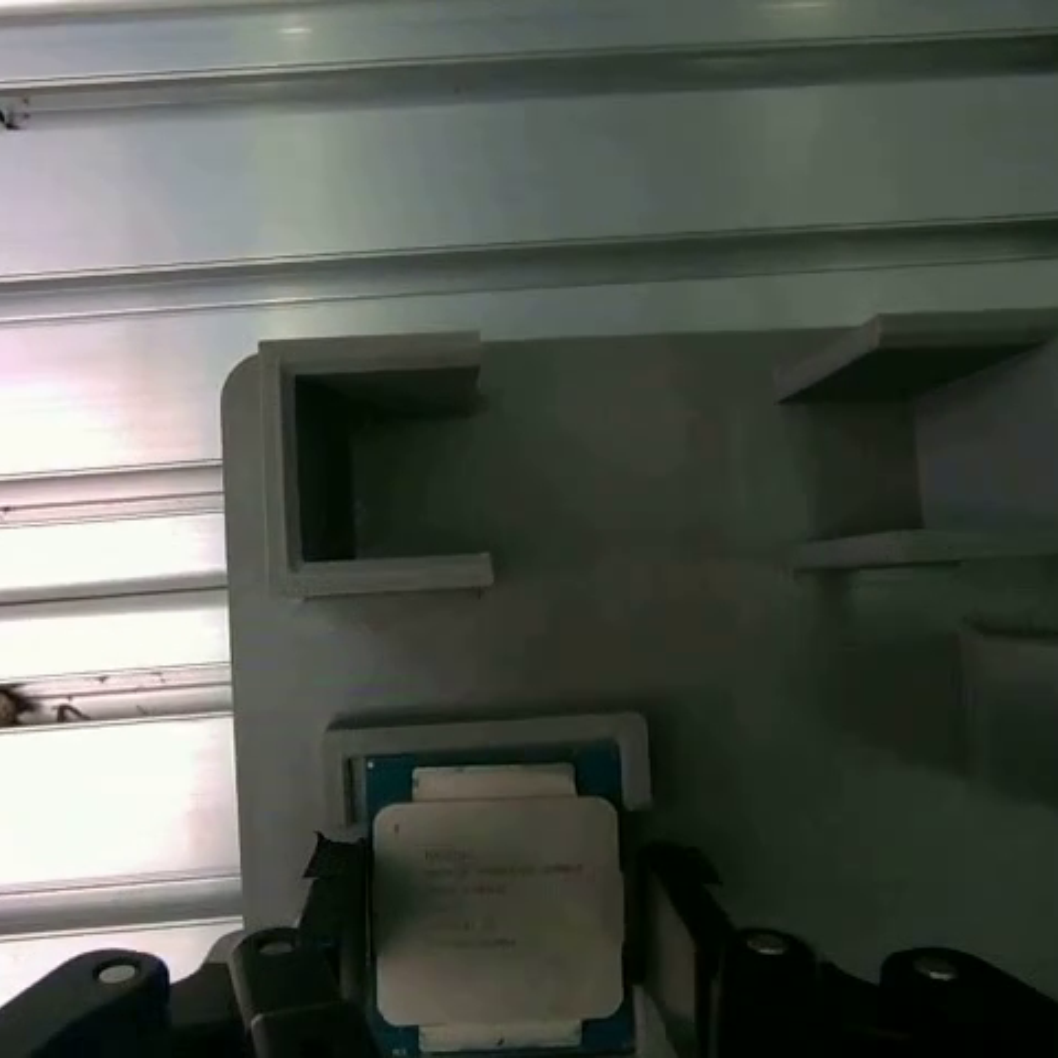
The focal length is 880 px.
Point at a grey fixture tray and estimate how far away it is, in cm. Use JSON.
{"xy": [955, 413], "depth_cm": 15.7}
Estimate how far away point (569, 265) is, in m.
0.179
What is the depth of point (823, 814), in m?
0.168
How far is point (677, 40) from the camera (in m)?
0.180
